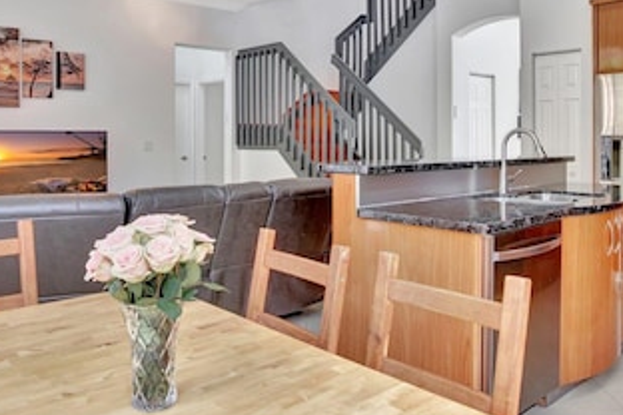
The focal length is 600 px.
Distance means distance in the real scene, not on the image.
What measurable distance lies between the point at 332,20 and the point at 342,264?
5.88m

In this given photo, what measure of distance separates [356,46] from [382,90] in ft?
1.93

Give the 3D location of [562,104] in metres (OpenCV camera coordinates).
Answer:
(2.24, -0.93, 5.42)

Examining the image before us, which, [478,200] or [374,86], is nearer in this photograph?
[478,200]

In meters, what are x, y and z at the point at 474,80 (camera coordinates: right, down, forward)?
(1.99, -1.57, 7.38)

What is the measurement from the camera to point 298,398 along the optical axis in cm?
120

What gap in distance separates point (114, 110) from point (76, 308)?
5.24 metres

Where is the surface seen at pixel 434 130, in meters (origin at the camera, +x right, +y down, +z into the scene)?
(1.36, -0.87, 6.71)

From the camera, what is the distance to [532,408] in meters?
2.77

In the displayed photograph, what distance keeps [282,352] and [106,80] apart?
5.80m

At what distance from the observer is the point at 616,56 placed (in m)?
4.93

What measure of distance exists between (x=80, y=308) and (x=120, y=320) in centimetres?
19

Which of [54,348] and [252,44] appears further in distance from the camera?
[252,44]

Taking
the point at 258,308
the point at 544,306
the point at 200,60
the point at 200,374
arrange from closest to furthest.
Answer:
the point at 200,374 → the point at 258,308 → the point at 544,306 → the point at 200,60

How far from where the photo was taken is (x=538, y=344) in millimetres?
2601

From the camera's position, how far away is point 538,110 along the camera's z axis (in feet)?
18.2

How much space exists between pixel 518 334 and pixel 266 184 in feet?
7.90

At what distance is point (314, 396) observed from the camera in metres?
1.21

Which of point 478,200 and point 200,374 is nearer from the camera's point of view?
point 200,374

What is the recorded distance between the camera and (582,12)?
5.07m

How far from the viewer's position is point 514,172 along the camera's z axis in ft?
12.0

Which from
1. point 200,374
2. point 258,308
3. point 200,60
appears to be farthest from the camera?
point 200,60

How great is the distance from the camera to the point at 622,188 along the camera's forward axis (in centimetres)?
377
